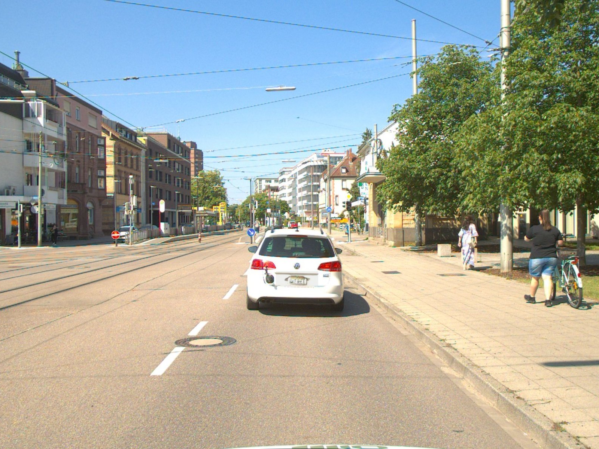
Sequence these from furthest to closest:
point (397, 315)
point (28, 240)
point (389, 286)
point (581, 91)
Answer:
point (28, 240) → point (581, 91) → point (389, 286) → point (397, 315)

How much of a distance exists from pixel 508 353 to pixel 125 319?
6269 millimetres

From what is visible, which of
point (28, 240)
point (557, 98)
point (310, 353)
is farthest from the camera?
point (28, 240)

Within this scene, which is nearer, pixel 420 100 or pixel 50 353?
pixel 50 353

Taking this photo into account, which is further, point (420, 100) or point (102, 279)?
point (420, 100)

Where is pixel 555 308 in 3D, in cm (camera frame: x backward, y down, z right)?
(-963, 129, 410)

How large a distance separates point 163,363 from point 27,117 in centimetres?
5178

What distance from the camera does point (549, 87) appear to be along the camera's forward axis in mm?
16804

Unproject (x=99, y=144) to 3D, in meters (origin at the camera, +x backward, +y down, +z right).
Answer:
(-72.13, -9.10, -23.82)

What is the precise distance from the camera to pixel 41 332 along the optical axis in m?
9.14

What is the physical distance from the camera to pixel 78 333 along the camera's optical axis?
8792 millimetres

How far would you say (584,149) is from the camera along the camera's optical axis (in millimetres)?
17345

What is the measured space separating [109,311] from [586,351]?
810 centimetres

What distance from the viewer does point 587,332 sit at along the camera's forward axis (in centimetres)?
758

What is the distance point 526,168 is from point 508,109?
278 centimetres

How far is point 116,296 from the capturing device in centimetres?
1379

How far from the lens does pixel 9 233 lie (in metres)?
49.3

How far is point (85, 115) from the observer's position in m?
67.5

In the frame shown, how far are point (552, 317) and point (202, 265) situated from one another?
53.9ft

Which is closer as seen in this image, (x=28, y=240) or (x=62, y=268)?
(x=62, y=268)

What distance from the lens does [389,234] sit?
122ft

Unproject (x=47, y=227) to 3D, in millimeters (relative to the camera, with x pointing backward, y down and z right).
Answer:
(-57052, 261, -23607)

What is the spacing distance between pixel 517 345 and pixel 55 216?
58198 mm
